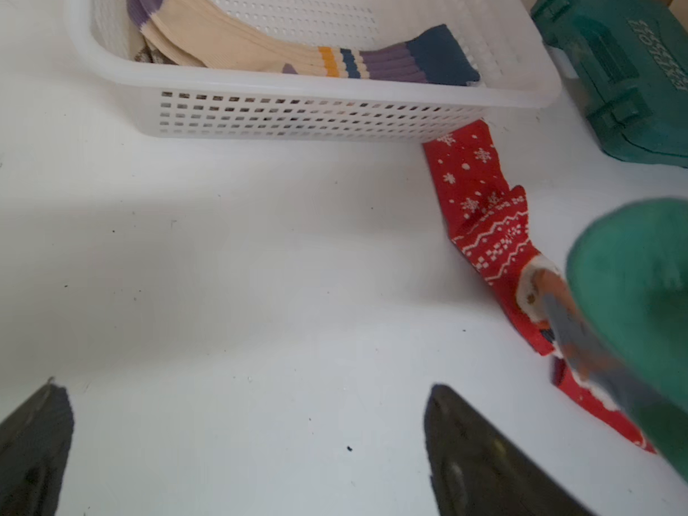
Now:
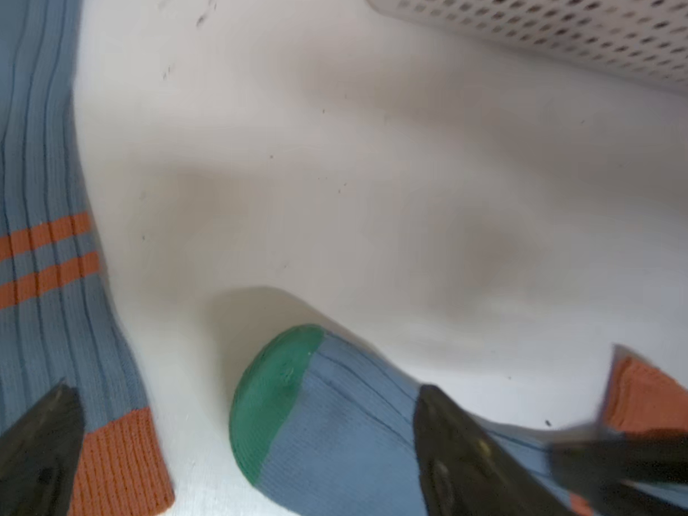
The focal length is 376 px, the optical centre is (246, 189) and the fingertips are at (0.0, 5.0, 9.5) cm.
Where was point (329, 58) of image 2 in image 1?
[112, 184]
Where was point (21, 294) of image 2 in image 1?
out of view
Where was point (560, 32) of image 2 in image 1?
[286, 127]
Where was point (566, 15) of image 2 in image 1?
[279, 118]
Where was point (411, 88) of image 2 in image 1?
[187, 191]
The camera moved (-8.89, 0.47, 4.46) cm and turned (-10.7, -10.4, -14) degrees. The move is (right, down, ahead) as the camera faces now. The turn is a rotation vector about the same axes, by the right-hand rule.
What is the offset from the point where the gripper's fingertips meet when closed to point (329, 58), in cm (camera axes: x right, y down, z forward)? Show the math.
In image 1: (112, 184)
Lens distortion: small
Corrected for the turn = (112, 184) rotated by (10.7, 10.4, 14) degrees = (196, 91)
Disparity in x = 196 − 329 = -133 px
Pixels from centre = 196 − 246 = -50 px
Depth = (focal length × move right − pixels from centre × move ahead) ÷ disparity = (376 × (-8.89) − (-50) × 4.46) ÷ (-133) = (-3342.64 − (-223)) ÷ (-133) = -3119.64 ÷ (-133) = 23.5 cm
Right of the camera ≈ 5.2 cm
Down from the camera ≈ -7.7 cm
From the fingertips = (right, down, depth) − fingertips = (5.2, -7.7, 23.5) − (0.0, 5.0, 9.5) = (5.2, -12.7, 14.0) cm
Between the fingers? no
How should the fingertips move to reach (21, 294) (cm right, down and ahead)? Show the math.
In image 1: out of view, so can't triangulate
Depth ≈ 17.2 cm
Right of the camera ≈ -10.3 cm
Down from the camera ≈ 4.5 cm
From the fingertips = (right, down, depth) − fingertips = (-10.3, 4.5, 17.2) − (0.0, 5.0, 9.5) = (-10.3, -0.5, 7.7) cm
Between the fingers? no
